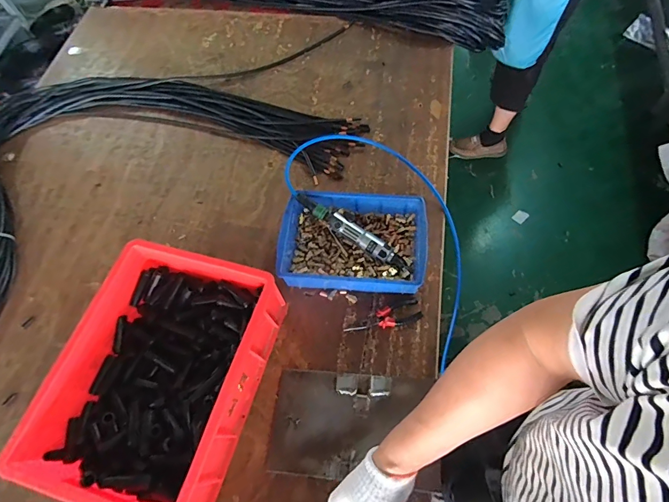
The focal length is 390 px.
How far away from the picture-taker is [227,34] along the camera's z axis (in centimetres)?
121.4

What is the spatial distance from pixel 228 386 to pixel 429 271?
455 millimetres

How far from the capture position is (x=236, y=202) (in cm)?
96.3

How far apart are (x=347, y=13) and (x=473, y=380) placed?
1189mm

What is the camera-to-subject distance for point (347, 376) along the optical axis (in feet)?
2.439

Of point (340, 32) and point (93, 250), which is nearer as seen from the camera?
point (93, 250)

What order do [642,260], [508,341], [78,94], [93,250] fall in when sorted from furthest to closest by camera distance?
[642,260] → [78,94] → [93,250] → [508,341]

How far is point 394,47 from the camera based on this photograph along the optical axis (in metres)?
1.143

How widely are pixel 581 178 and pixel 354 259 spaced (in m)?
1.473

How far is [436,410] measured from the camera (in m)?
0.447

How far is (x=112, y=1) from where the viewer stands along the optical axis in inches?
52.09

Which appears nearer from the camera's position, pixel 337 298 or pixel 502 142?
pixel 337 298

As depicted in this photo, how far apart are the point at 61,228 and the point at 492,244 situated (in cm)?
151.2

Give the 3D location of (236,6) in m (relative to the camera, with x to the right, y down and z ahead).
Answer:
(-0.317, -0.799, 1.282)

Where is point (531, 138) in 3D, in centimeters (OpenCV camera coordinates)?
(94.6, -53.7, 182.2)

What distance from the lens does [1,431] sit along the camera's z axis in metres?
0.780

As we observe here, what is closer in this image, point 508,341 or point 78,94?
point 508,341

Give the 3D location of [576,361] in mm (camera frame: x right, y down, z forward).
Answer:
(194, 88, 305)

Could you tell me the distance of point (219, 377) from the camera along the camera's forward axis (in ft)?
2.286

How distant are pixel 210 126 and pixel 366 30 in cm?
56.2

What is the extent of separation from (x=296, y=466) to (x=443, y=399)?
1.235 feet

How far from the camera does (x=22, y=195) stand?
1.016 meters

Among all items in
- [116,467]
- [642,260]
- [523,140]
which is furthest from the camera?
[523,140]
